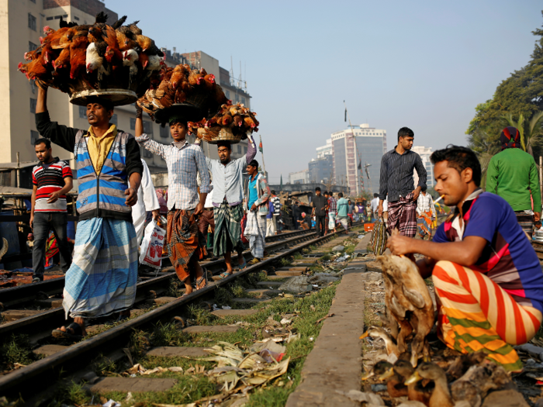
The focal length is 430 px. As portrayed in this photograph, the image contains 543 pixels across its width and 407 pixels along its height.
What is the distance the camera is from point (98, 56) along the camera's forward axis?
3.77m

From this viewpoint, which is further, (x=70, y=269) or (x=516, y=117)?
(x=516, y=117)

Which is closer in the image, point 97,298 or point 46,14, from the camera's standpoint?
point 97,298

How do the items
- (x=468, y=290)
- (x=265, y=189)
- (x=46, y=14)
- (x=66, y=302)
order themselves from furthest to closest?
(x=46, y=14) → (x=265, y=189) → (x=66, y=302) → (x=468, y=290)

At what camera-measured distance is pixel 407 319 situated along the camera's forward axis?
263 cm

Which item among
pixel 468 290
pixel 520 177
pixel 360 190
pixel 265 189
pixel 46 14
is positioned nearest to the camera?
pixel 468 290

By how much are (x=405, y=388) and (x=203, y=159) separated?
421 centimetres

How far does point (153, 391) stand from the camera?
9.02 ft

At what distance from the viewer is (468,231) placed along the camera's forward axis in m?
2.52

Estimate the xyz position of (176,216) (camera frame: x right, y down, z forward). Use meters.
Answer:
(-1.22, 0.17, 5.48)

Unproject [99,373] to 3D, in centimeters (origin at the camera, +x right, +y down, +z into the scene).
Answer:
(-125, 123, 311)

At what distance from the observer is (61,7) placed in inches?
1577

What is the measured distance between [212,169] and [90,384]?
4.82 metres

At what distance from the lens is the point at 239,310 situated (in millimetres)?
5008

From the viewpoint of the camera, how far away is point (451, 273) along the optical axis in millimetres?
2467

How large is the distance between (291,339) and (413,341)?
4.69 ft

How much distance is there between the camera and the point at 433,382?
2.22 meters

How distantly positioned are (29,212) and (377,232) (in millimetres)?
8580

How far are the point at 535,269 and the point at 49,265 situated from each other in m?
8.47

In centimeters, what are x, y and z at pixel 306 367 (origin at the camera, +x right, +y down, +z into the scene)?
(23, 106, 277)

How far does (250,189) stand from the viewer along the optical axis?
915 centimetres

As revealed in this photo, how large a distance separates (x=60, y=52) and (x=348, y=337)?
3.51 metres

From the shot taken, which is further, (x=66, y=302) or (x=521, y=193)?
(x=521, y=193)
